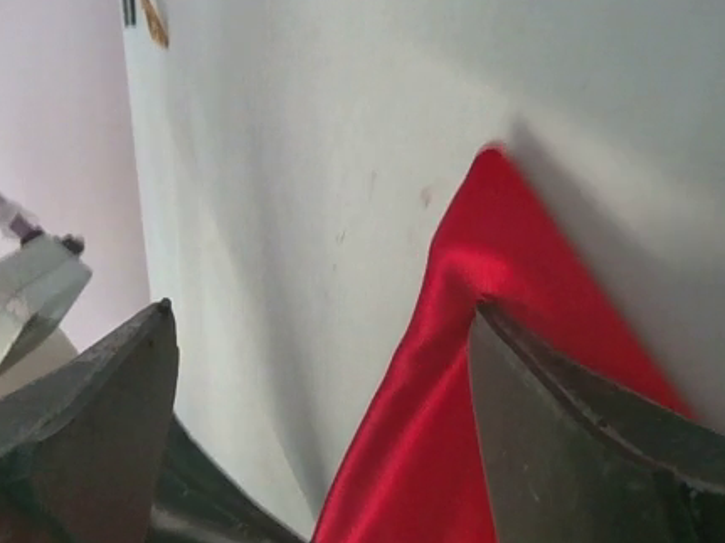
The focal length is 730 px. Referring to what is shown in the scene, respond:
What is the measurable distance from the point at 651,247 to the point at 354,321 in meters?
0.13

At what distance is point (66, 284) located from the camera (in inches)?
10.16

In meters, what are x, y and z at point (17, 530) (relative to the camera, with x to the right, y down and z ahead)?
(-0.034, 0.025, 0.071)

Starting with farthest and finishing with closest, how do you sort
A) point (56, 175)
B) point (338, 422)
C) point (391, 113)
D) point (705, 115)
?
point (56, 175) → point (338, 422) → point (391, 113) → point (705, 115)

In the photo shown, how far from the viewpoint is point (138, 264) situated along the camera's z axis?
83.0cm

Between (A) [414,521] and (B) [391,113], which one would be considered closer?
(B) [391,113]

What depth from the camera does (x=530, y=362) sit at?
111 millimetres

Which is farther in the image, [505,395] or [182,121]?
[182,121]

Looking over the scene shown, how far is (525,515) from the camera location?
110 millimetres

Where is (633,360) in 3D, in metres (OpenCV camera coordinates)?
(0.042, 0.014, 0.115)

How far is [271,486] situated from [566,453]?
310mm

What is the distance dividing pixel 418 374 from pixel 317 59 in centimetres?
9.9

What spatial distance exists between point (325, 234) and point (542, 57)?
126 mm

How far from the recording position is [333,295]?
23.9 centimetres

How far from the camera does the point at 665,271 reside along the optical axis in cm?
10.7

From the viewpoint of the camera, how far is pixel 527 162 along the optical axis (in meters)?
0.13

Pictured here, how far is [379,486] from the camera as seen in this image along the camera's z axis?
21.7cm
